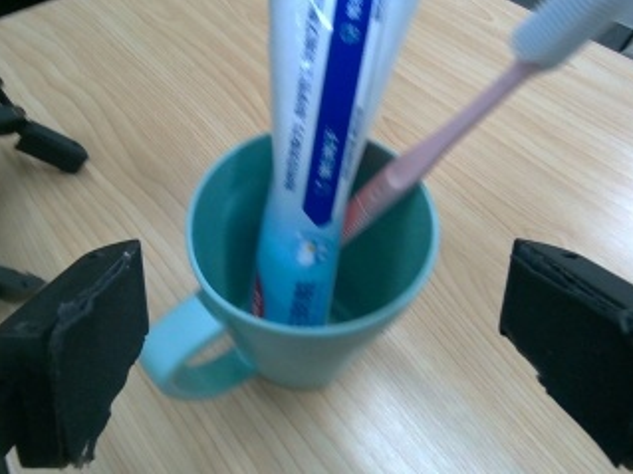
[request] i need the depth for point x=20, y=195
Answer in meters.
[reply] The depth is 0.27 meters.
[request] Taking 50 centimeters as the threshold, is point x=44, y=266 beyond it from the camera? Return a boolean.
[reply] False
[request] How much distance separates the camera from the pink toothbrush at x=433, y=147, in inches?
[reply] Somewhere near 6 inches.
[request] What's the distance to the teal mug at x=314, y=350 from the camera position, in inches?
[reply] About 6 inches.
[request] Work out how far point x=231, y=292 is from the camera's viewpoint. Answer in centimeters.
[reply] It's about 20 centimeters away.
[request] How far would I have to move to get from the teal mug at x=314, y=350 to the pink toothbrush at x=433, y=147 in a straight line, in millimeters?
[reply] That's roughly 78 millimeters.
